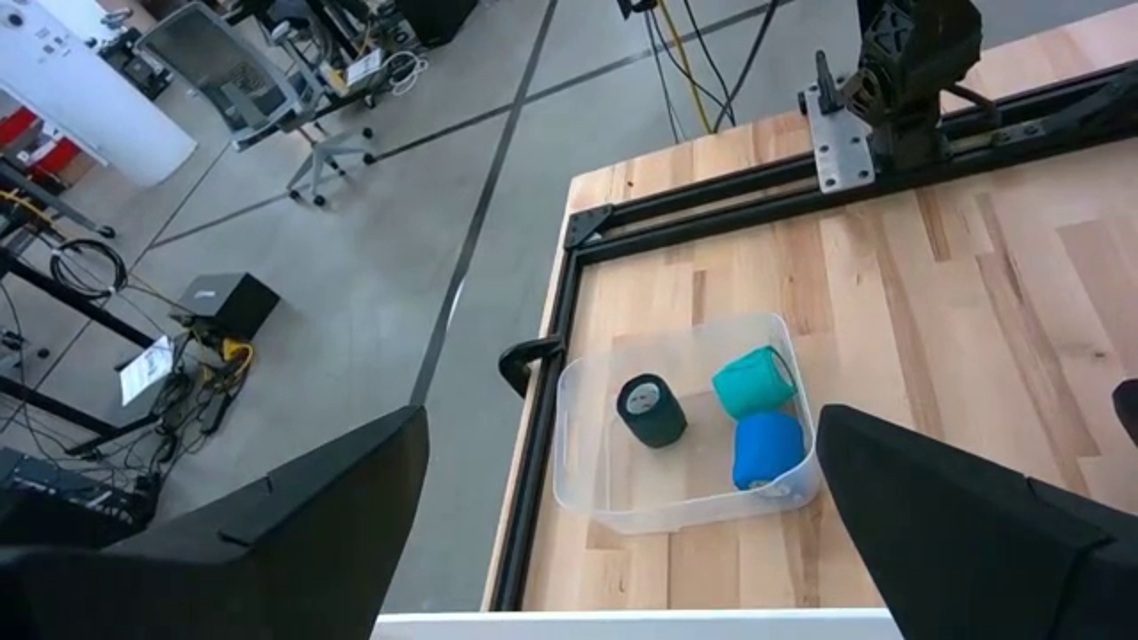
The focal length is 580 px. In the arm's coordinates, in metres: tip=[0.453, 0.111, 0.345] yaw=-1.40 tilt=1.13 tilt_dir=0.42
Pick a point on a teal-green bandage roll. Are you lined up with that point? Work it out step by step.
Teal-green bandage roll: at (753, 383)
Going straight down, the gripper lands at: (786, 610)
Error right in the picture ≈ -0.014 m
Error up in the picture ≈ 0.209 m
Picture right, in the arm's axes = (cos(yaw), sin(yaw)) = (cos(-1.40), sin(-1.40)) = (0.170, -0.985)
Picture up, in the arm's axes = (-sin(yaw), cos(yaw)) = (0.985, 0.170)
Move = error right · picture right + error up · picture up = -0.014 · (0.170, -0.985) + 0.209 · (0.985, 0.170) = (0.203, 0.049) m
Goal = tip + move = (0.453, 0.111) + (0.203, 0.049) = (0.656, 0.160) m
Length of the move = √(0.203² + 0.049²) = 0.209 m
Lined up (within 0.02 m)? 0.209 ≥ 0.02, so no
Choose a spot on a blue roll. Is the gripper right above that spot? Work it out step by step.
Blue roll: at (769, 432)
Going straight down, the gripper lands at: (786, 610)
Error right in the picture ≈ -0.012 m
Error up in the picture ≈ 0.167 m
Picture right, in the arm's axes = (cos(yaw), sin(yaw)) = (cos(-1.40), sin(-1.40)) = (0.170, -0.985)
Picture up, in the arm's axes = (-sin(yaw), cos(yaw)) = (0.985, 0.170)
Move = error right · picture right + error up · picture up = -0.012 · (0.170, -0.985) + 0.167 · (0.985, 0.170) = (0.162, 0.040) m
Goal = tip + move = (0.453, 0.111) + (0.162, 0.040) = (0.615, 0.151) m
Length of the move = √(0.162² + 0.040²) = 0.167 m
Lined up (within 0.02 m)? 0.167 ≥ 0.02, so no
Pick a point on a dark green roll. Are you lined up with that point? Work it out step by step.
Dark green roll: at (649, 409)
Going straight down, the gripper lands at: (786, 610)
Error right in the picture ≈ -0.095 m
Error up in the picture ≈ 0.200 m
Picture right, in the arm's axes = (cos(yaw), sin(yaw)) = (cos(-1.40), sin(-1.40)) = (0.170, -0.985)
Picture up, in the arm's axes = (-sin(yaw), cos(yaw)) = (0.985, 0.170)
Move = error right · picture right + error up · picture up = -0.095 · (0.170, -0.985) + 0.200 · (0.985, 0.170) = (0.181, 0.128) m
Goal = tip + move = (0.453, 0.111) + (0.181, 0.128) = (0.634, 0.239) m
Length of the move = √(0.181² + 0.128²) = 0.222 m
Lined up (within 0.02 m)? 0.222 ≥ 0.02, so no
